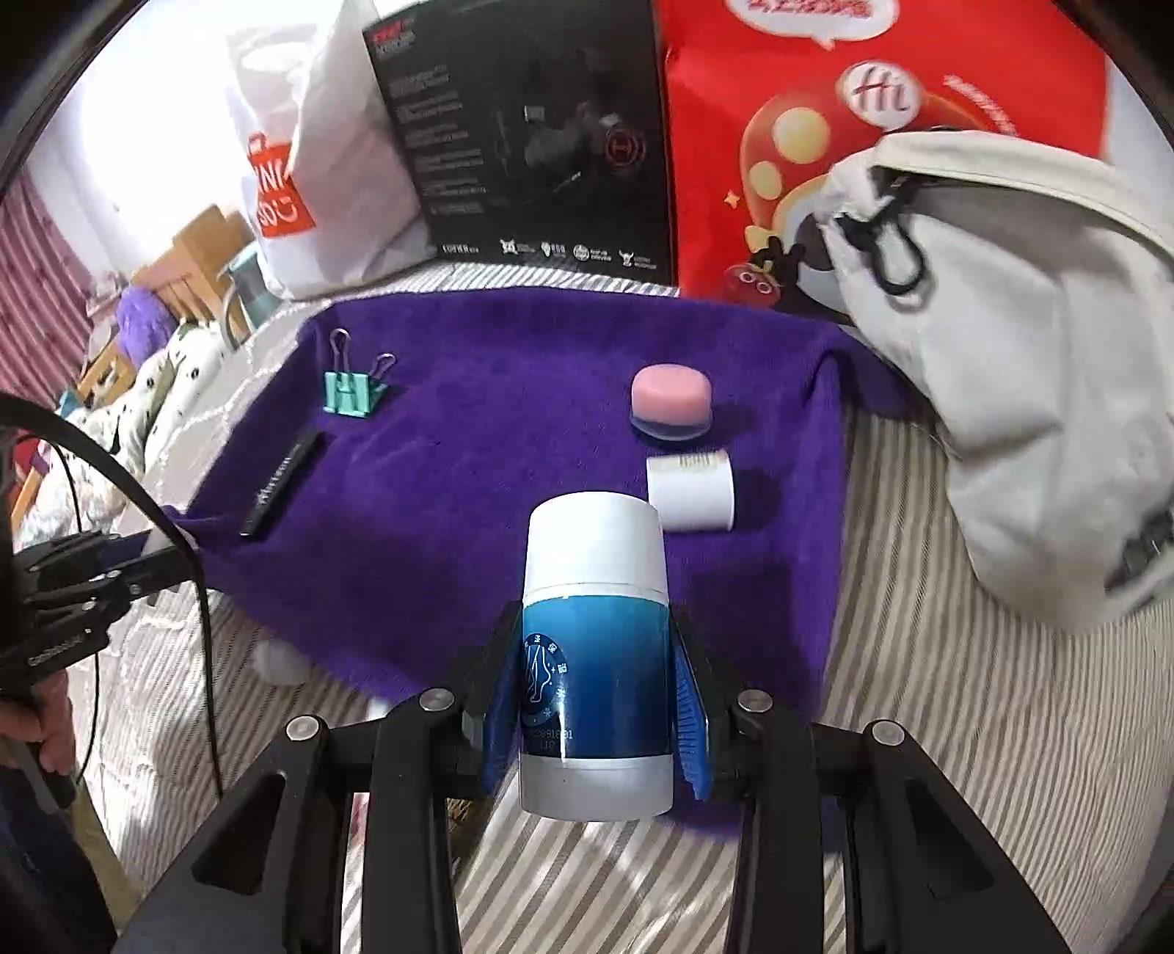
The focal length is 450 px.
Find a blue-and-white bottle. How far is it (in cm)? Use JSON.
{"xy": [596, 654], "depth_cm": 9.0}
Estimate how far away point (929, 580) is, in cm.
15.6
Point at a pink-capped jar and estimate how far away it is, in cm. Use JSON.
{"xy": [672, 402], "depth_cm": 17.8}
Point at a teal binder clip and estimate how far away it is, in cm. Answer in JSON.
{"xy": [354, 391], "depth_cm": 24.0}
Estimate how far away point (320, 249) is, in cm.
28.7
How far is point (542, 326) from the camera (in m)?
0.237
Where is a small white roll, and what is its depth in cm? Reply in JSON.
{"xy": [692, 490], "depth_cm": 16.1}
